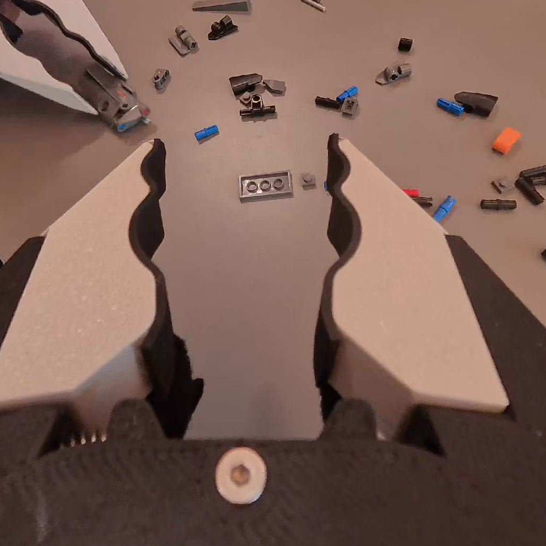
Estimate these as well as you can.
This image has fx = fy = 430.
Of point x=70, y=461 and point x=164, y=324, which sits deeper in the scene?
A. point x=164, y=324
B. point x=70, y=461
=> A. point x=164, y=324
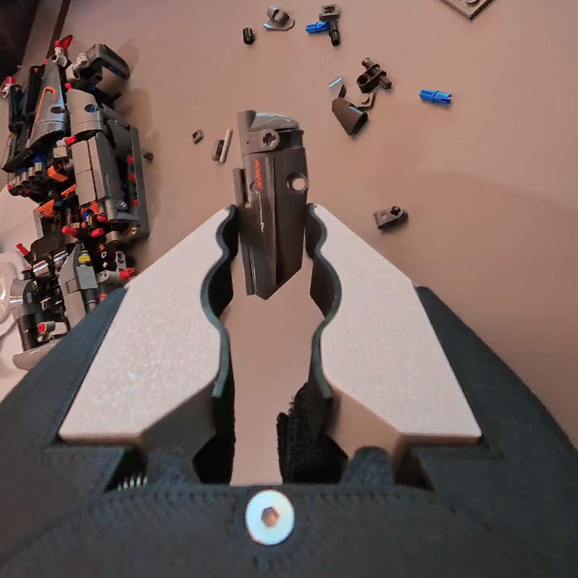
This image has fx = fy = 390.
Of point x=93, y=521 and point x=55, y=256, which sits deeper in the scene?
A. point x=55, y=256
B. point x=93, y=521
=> A. point x=55, y=256
